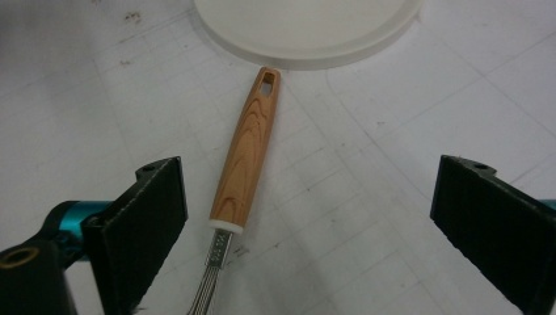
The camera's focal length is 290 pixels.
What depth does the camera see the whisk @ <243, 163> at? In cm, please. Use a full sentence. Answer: From where the picture was taken, the whisk @ <243, 163> is about 17.0 centimeters away.
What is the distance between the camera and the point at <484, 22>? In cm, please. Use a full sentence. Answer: In this image, the depth of the point at <484, 22> is roughly 21.5 centimeters.
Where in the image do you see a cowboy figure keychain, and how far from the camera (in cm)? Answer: No cowboy figure keychain in view, so I can't say.
